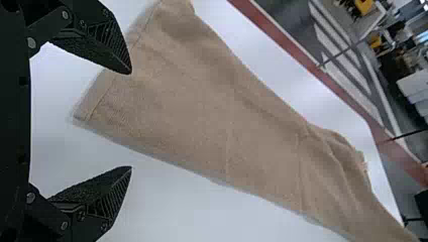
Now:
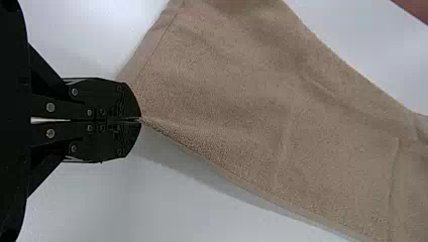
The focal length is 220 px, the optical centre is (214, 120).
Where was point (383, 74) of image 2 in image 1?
[283, 94]
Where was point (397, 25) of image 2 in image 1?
[288, 65]
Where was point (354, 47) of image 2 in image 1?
[265, 74]
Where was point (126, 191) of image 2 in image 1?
[103, 159]
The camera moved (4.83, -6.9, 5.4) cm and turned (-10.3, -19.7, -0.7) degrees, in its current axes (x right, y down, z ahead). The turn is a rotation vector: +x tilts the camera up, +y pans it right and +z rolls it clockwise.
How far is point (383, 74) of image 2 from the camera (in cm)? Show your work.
In image 1: (283, 94)
Lens distortion: small
Without the rotation = (283, 94) rotated by (10.3, 19.7, 0.7) degrees = (387, 44)
Parallax in y = 44 - 74 = -30 px
Pixels from centre = 44 - 120 = -76 px
Depth = (focal length · move down - pixels from centre · move ahead) / parallax = (220 · (-6.9) - (-76) · 5.4) / (-30) = (-1518 - (-410.4)) / (-30) = -1107.6 / (-30) = 36.9 cm
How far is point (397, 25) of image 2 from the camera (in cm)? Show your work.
In image 1: (288, 65)
Lens distortion: small
Without the rotation = (288, 65) rotated by (10.3, 19.7, 0.7) degrees = (400, 4)
Parallax in y = 4 - 25 = -21 px
Pixels from centre = 4 - 120 = -116 px
Depth = (focal length · move down - pixels from centre · move ahead) / parallax = (220 · (-6.9) - (-116) · 5.4) / (-21) = (-1518 - (-626.4)) / (-21) = -891.6 / (-21) = 42.5 cm
